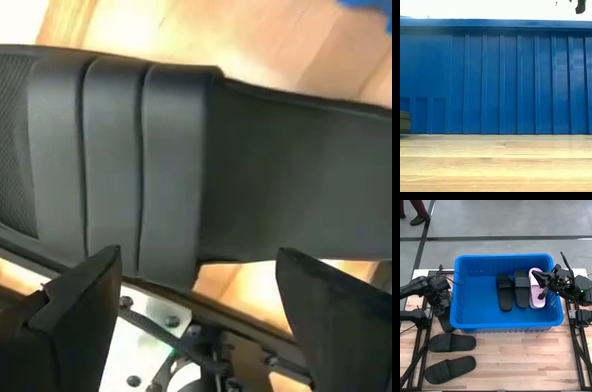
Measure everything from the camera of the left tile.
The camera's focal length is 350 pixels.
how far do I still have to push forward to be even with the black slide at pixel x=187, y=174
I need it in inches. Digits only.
2.2

